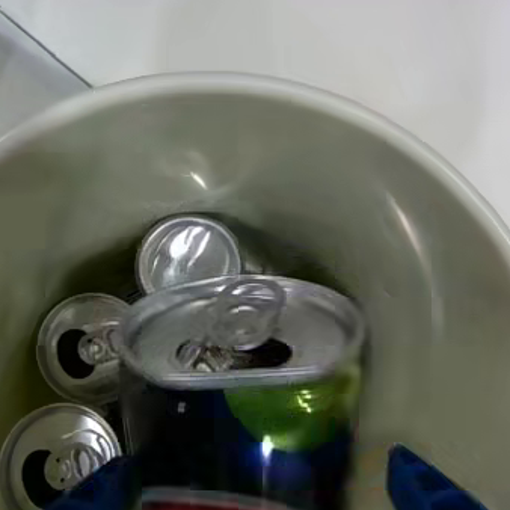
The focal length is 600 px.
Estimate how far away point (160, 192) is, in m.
0.255
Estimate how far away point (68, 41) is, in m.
0.385
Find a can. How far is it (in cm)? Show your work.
Position in the image: (43, 456)
Edge pixels: (1, 489), (98, 415)
Apparent size = sqrt((98 - 1)^2 + (489 - 415)^2) = 122 px
Physical size ≈ 4.7 cm
Depth = focal length * physical size / apparent size = 600 * 4.7 / 122 = 23.1 cm
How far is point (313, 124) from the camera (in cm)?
18.1
